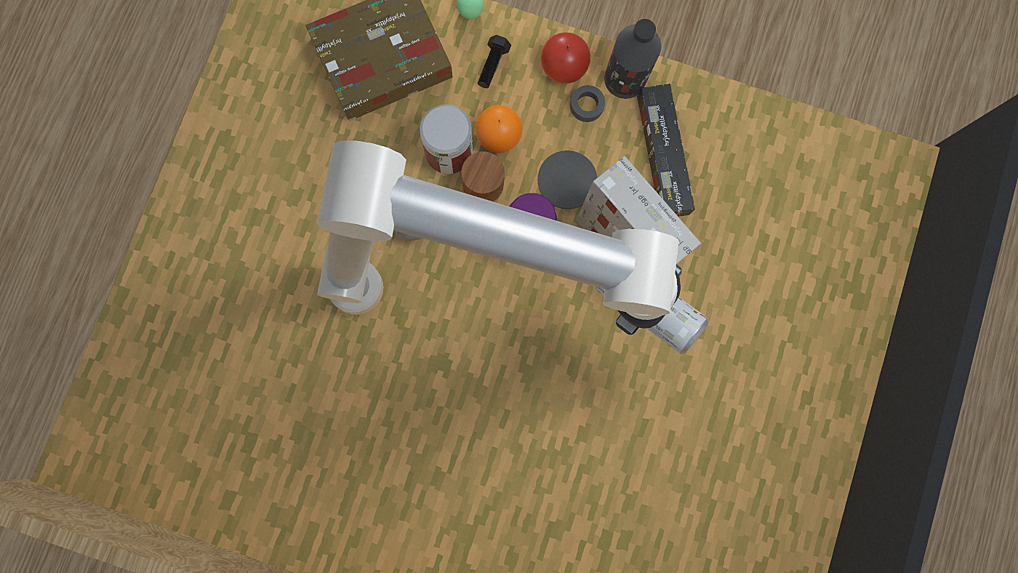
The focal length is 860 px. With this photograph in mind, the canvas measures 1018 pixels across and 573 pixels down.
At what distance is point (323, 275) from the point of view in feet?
3.827

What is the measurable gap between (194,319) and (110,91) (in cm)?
102.4

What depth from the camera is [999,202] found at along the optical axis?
1.134m

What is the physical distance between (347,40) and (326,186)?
0.697 metres

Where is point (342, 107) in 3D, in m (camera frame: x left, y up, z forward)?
(0.250, 0.269, 1.302)

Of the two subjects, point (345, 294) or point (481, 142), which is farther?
point (481, 142)

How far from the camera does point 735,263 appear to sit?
1.329 m

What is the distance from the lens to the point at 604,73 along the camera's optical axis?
1.372 meters

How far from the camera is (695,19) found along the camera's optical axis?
211.3 centimetres

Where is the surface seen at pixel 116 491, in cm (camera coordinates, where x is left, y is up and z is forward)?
(56.8, -29.6, 125.1)

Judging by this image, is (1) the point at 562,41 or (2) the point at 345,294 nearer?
(2) the point at 345,294

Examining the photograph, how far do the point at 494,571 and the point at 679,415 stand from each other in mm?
355

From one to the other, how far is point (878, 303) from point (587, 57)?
583 millimetres

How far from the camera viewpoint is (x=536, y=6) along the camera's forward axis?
2108 millimetres

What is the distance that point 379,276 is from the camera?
1.278 meters

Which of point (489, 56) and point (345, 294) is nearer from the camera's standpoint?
point (345, 294)

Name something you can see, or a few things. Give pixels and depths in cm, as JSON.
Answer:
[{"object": "box", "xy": [665, 147], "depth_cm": 131.5}, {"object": "can", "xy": [446, 138], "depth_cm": 123.4}]

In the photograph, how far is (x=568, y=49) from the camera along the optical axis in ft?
4.269
